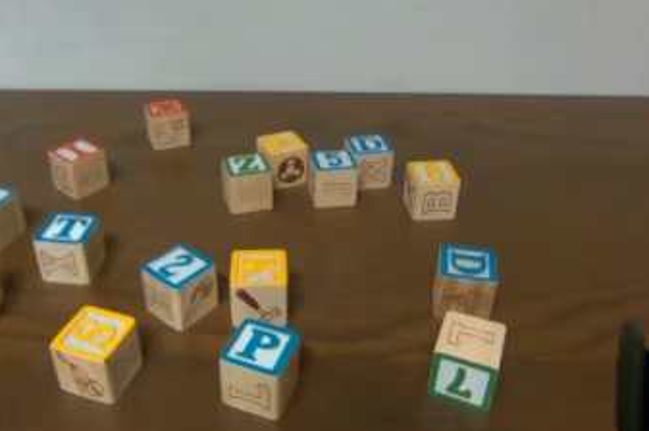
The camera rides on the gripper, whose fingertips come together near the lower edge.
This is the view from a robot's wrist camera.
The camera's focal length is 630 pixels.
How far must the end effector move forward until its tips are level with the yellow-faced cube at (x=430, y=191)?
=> Approximately 31.6 centimetres
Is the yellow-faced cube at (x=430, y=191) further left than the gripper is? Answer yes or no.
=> No
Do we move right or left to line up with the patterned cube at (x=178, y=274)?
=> Left
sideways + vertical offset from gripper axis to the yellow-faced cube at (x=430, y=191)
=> 8.8 centimetres right, then 10.9 centimetres down
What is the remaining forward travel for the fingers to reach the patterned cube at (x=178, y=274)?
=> Approximately 21.2 centimetres
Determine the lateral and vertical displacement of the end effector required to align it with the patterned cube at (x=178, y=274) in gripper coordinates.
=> 6.6 centimetres left, then 11.0 centimetres down
